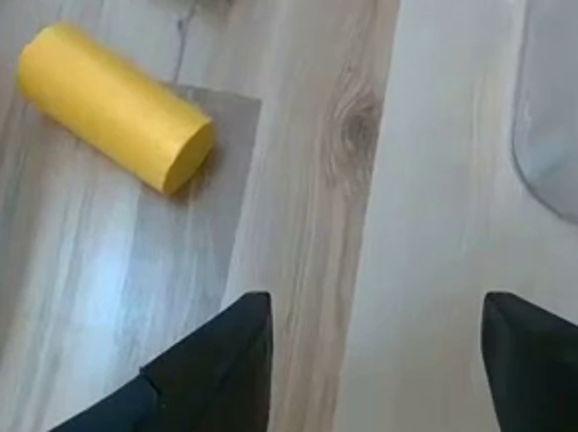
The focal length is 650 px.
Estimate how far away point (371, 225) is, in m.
0.233
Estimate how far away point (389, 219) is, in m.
0.234
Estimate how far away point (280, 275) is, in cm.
22.8
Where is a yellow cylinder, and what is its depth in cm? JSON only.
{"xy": [114, 106], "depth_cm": 20.6}
